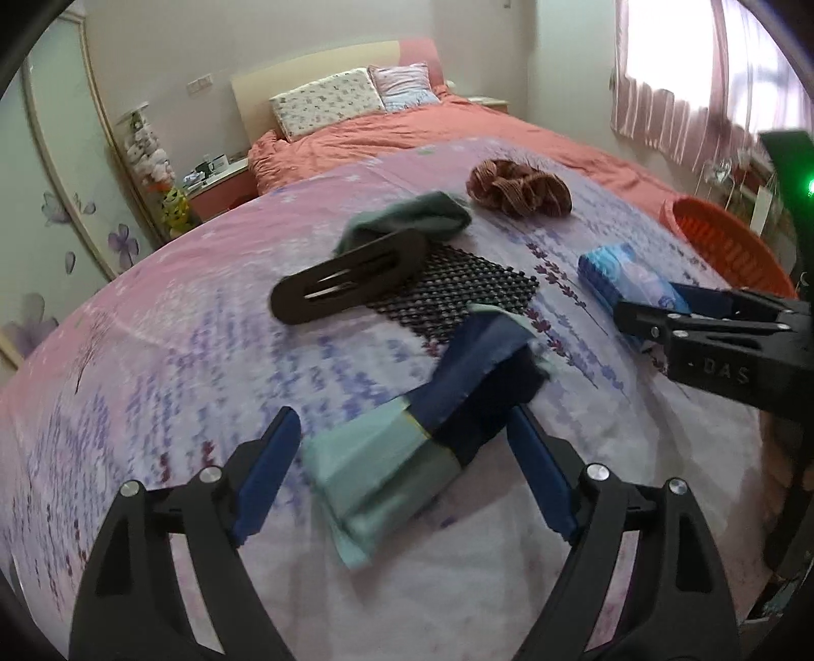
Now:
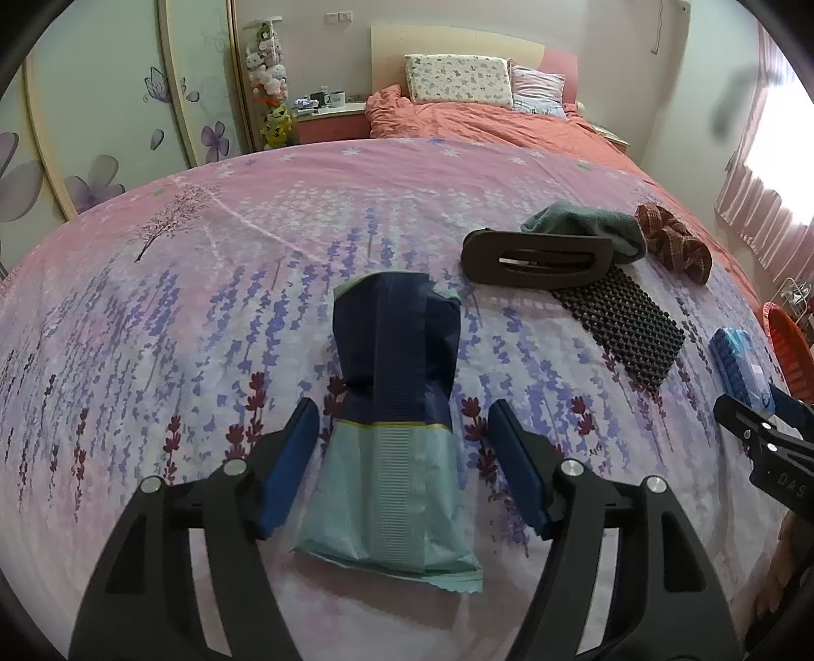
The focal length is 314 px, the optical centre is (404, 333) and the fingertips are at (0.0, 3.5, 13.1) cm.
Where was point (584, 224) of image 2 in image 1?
[376, 228]
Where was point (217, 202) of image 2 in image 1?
[117, 322]
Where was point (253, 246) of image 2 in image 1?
[144, 355]
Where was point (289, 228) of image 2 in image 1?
[165, 329]
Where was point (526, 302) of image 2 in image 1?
[341, 324]
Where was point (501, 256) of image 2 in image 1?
[307, 293]
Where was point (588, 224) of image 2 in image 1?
[381, 226]
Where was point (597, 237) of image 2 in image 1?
[393, 233]
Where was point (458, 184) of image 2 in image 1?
[291, 231]
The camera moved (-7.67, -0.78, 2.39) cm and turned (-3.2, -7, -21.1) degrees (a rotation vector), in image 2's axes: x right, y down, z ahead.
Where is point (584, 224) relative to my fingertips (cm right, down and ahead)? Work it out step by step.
Same point in image 1: (376, 228)
Lens distortion: too large to triangulate
Estimated depth ≈ 15.8 cm
Right of the camera ≈ 10.8 cm
Down from the camera ≈ -6.5 cm
Offset = (right, down, depth) - fingertips = (10.8, -6.5, 15.8) - (0.0, 3.5, 13.1) = (10.8, -10.0, 2.7) cm
Would the fingertips close on that exact spot? no
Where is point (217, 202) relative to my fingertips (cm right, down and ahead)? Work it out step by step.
Same point in image 1: (117, 322)
Lens distortion: too large to triangulate
Estimated depth ≈ 23.9 cm
Right of the camera ≈ -17.6 cm
Down from the camera ≈ -12.3 cm
Offset = (right, down, depth) - fingertips = (-17.6, -12.3, 23.9) - (0.0, 3.5, 13.1) = (-17.6, -15.8, 10.8) cm
Would the fingertips close on that exact spot? no
